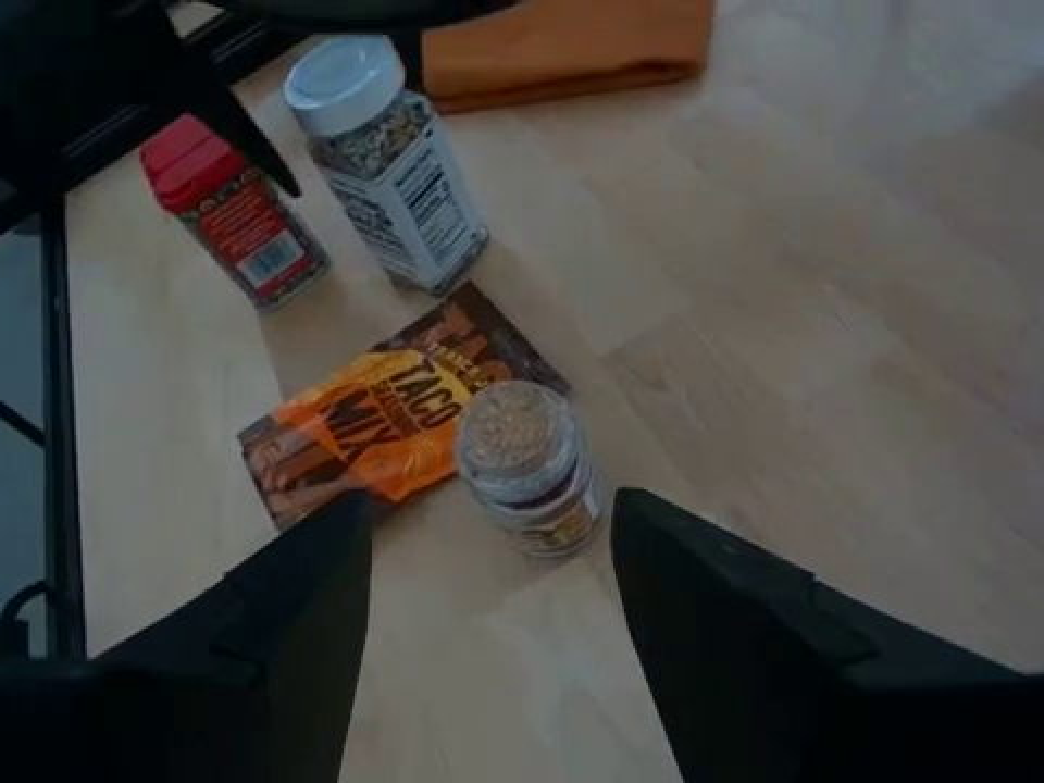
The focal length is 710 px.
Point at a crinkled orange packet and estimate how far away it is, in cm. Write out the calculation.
Position in the image: (362, 433)
Edge pixels: (266, 505), (523, 336)
Size in pixels = sqrt((523 - 266)**2 + (505 - 336)**2) = 308 px
Physical size ~ 12.4 cm
Depth = focal length * physical size / size in pixels = 710 * 12.4 / 308 = 28.6 cm
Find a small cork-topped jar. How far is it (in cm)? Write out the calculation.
Position in the image: (527, 470)
Edge pixels: (477, 496), (584, 442)
Size in pixels = sqrt((584 - 477)**2 + (496 - 442)**2) = 120 px
Physical size ~ 3.6 cm
Depth = focal length * physical size / size in pixels = 710 * 3.6 / 120 = 21.3 cm
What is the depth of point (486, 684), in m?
0.231
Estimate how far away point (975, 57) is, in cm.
28.6
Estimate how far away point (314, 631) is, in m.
0.071
